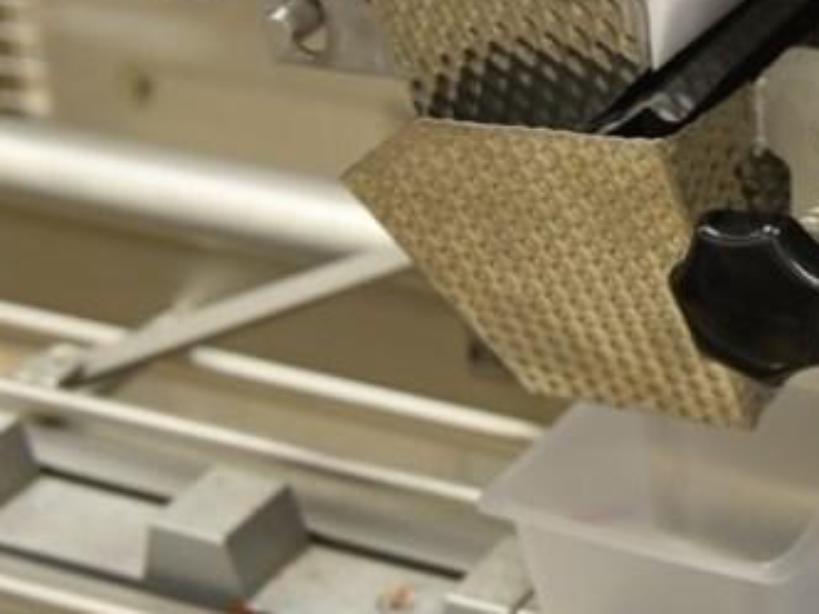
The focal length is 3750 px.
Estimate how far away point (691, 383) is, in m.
0.86
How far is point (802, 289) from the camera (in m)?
0.77
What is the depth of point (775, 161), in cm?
85.5
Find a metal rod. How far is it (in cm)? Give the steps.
Pixel: (230, 316)
Opposite edges: (43, 378), (405, 255)
Size in the image = √((405 − 43)² + (378 − 255)²) = 382 px
Actual size ≈ 12.0 cm
Depth = focal length × actual size / size in the image = 3750 × 12.0 / 382 = 117.8 cm
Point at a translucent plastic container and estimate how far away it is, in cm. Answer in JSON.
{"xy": [709, 570], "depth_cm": 91.6}
